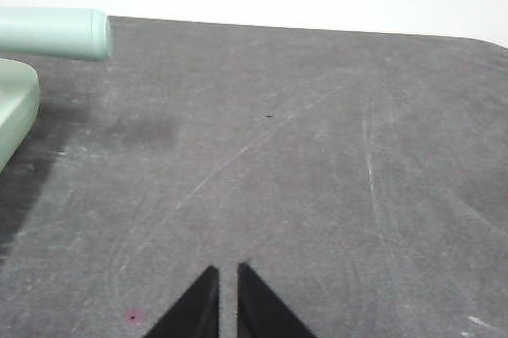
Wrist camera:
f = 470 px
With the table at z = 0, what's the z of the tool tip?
118 millimeters

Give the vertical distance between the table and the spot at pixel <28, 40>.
108 millimeters

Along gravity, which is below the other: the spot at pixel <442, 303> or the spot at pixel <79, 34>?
the spot at pixel <442, 303>

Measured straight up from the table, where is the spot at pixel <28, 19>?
119 millimeters

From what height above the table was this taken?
211 millimeters

